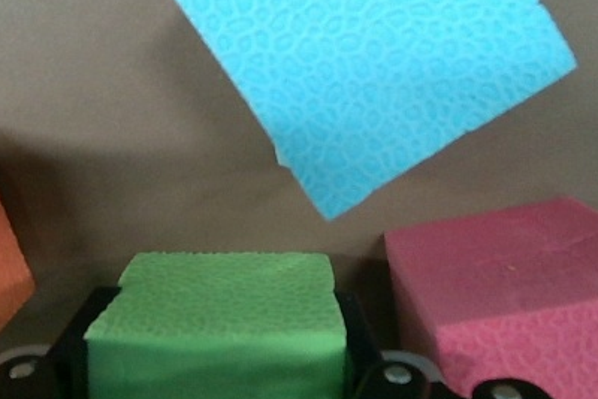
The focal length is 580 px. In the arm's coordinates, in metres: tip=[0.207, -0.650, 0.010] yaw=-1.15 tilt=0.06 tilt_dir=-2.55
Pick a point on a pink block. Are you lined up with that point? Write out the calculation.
Pink block: at (544, 293)
Where the gripper would land: (225, 336)
Error right in the image ≈ 0.074 m
Error up in the image ≈ 0.026 m
Image right, in the arm's axes = (cos(yaw), sin(yaw)) = (cos(-1.15), sin(-1.15)) = (0.408, -0.913)
Image up, in the arm's axes = (-sin(yaw), cos(yaw)) = (0.913, 0.408)
Move = error right × image right + error up × image up = 0.074 × (0.408, -0.913) + 0.026 × (0.913, 0.408) = (0.054, -0.057) m
New position = tip + move = (0.207, -0.650) + (0.054, -0.057) = (0.261, -0.707) m
Length of the move = √(0.054² + (-0.057)²) = 0.079 m
Lined up (within 0.02 m)? 0.079 ≥ 0.02, so no
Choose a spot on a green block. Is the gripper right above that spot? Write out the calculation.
Green block: at (219, 350)
Where the gripper would land: (225, 336)
Error right in the image ≈ 0.002 m
Error up in the image ≈ 0.019 m (measured parallel to the ground, though from here the point appears below the landing spot)
Image right, in the arm's axes = (cos(yaw), sin(yaw)) = (cos(-1.15), sin(-1.15)) = (0.408, -0.913)
Image up, in the arm's axes = (-sin(yaw), cos(yaw)) = (0.913, 0.408)
Move = error right × image right + error up × image up = 0.002 × (0.408, -0.913) + 0.019 × (0.913, 0.408) = (0.018, 0.006) m
New position = tip + move = (0.207, -0.650) + (0.018, 0.006) = (0.225, -0.644) m
Length of the move = √(0.018² + 0.006²) = 0.019 m
Lined up (within 0.02 m)? 0.019 < 0.02, so yes
